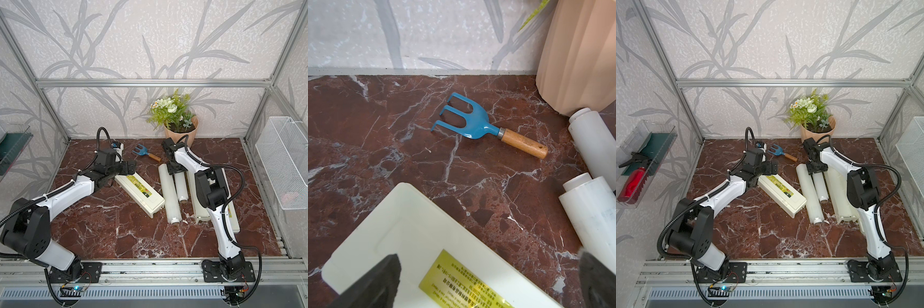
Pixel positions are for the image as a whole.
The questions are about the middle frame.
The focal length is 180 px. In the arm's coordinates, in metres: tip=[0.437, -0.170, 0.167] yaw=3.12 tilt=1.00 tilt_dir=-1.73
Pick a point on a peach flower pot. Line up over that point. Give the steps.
Peach flower pot: pixel (608, 56)
Going straight down, the gripper lands at: (472, 266)
Offset right in the image ~ 0.172 m
Offset up in the image ~ 0.234 m
Image right, in the arm's axes = (cos(yaw), sin(yaw)) = (cos(3.12), sin(3.12)) = (-1.000, 0.022)
Image up, in the arm's axes = (-sin(yaw), cos(yaw)) = (-0.022, -1.000)
Move = offset right * image right + offset up * image up = 0.172 * (-1.000, 0.022) + 0.234 * (-0.022, -1.000) = (-0.177, -0.230) m
Goal = tip + move = (0.437, -0.170) + (-0.177, -0.230) = (0.260, -0.400) m
Distance to move = sqrt((-0.177)**2 + (-0.230)**2) = 0.290 m
Lined up to begin with (within 0.02 m)? 0.290 >= 0.02, so no
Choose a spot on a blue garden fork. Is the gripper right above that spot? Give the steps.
Blue garden fork: pixel (481, 128)
Going straight down, the gripper lands at: (472, 266)
Offset right in the image ~ 0.017 m
Offset up in the image ~ 0.188 m
Image right, in the arm's axes = (cos(yaw), sin(yaw)) = (cos(3.12), sin(3.12)) = (-1.000, 0.022)
Image up, in the arm's axes = (-sin(yaw), cos(yaw)) = (-0.022, -1.000)
Move = offset right * image right + offset up * image up = 0.017 * (-1.000, 0.022) + 0.188 * (-0.022, -1.000) = (-0.021, -0.188) m
Goal = tip + move = (0.437, -0.170) + (-0.021, -0.188) = (0.416, -0.358) m
Distance to move = sqrt((-0.021)**2 + (-0.188)**2) = 0.189 m
Lined up (within 0.02 m)? 0.189 >= 0.02, so no
